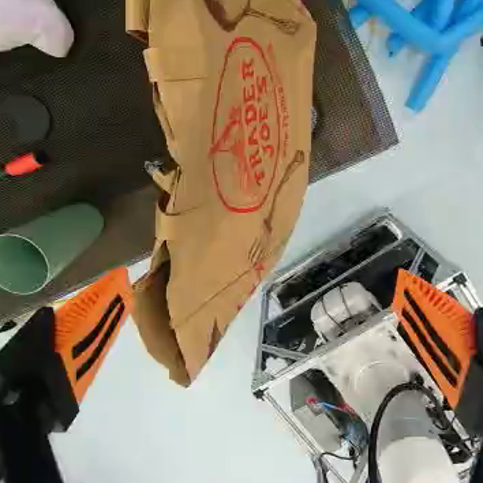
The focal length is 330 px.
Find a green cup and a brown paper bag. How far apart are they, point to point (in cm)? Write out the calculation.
Green cup: pixel (25, 258), depth ≈ 47.7 cm
Brown paper bag: pixel (221, 17), depth ≈ 27.1 cm
Offset across the image ≈ 39.5 cm
Depth offset = 47.7 − 27.1 = 20.6 cm
Total distance = √(offset across the image² + depth offset²) = √(39.5² + 20.6²) = 44.5 cm
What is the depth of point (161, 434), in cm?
154.6
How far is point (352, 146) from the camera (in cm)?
52.9
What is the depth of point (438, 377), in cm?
13.6
